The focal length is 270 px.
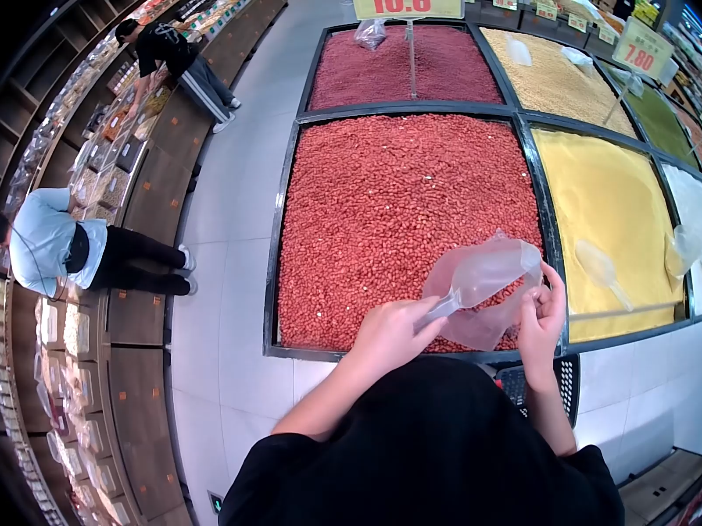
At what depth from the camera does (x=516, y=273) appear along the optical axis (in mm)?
353

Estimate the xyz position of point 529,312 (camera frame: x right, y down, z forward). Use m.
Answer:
(0.248, 0.068, 0.313)

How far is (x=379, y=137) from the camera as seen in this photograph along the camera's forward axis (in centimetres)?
75.2

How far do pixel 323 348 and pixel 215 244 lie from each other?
1500mm

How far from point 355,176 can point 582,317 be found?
2.541 feet

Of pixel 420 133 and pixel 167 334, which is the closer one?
pixel 420 133

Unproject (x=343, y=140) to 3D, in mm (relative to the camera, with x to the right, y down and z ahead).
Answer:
(-28, -386, 789)

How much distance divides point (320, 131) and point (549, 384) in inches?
36.41

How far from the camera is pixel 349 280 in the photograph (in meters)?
0.675

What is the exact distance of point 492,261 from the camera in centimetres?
36.7

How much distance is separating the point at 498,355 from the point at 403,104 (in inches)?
33.14

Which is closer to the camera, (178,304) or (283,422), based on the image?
(283,422)

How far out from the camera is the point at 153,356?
1.637 meters

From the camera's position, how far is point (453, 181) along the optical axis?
639mm

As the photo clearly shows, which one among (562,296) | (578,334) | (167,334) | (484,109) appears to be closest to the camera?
(562,296)

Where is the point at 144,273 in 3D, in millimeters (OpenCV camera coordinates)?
(-1844, 71, 1887)

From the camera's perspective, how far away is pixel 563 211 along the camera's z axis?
0.608 meters

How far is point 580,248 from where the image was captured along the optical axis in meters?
0.547

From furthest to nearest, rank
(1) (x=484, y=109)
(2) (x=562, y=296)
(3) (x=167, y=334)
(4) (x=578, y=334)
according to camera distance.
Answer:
(3) (x=167, y=334) → (1) (x=484, y=109) → (4) (x=578, y=334) → (2) (x=562, y=296)

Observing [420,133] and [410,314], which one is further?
[420,133]

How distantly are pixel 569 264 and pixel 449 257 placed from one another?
485 mm

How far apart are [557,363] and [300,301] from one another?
111.7 cm

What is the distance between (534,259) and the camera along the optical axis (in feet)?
1.175
